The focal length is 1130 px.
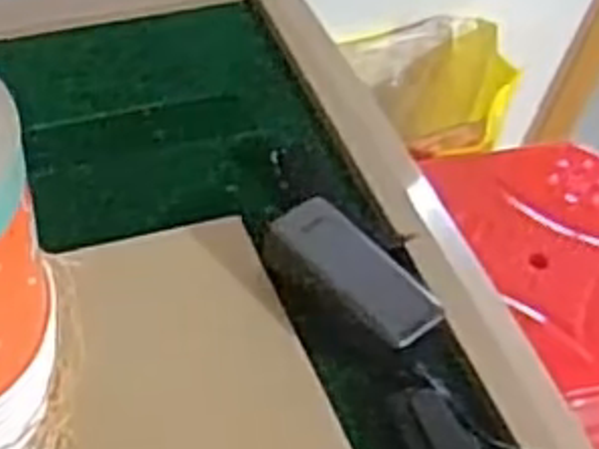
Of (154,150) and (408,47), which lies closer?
(154,150)

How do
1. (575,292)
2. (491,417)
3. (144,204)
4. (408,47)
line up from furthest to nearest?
1. (408,47)
2. (575,292)
3. (144,204)
4. (491,417)

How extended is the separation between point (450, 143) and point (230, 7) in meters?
0.378

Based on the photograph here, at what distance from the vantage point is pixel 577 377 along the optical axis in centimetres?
103.6

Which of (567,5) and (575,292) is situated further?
(567,5)

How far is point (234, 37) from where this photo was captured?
977mm

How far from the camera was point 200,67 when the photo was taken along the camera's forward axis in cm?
95.1

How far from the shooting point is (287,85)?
0.963 m

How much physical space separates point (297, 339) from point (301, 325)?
0.011 m

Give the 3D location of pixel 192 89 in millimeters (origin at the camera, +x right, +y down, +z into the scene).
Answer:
(-88, -112, 936)

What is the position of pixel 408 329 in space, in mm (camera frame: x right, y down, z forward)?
(74, 73, 799)

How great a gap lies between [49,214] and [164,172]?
0.308 feet

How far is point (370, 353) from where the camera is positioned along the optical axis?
0.772m

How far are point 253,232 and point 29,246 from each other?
1.100 feet

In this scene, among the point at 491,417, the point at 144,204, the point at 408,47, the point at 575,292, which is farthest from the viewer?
the point at 408,47

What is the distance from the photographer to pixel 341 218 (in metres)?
0.826

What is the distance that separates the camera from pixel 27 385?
59.3 centimetres

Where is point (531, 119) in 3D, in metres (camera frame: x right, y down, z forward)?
(0.311, -0.142, 1.594)

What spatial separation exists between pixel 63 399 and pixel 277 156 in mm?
323

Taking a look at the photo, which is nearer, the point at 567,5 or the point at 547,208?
the point at 547,208

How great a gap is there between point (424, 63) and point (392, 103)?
2.50 inches

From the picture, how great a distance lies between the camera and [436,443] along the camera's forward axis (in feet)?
2.456

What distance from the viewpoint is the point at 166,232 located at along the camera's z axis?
839 mm
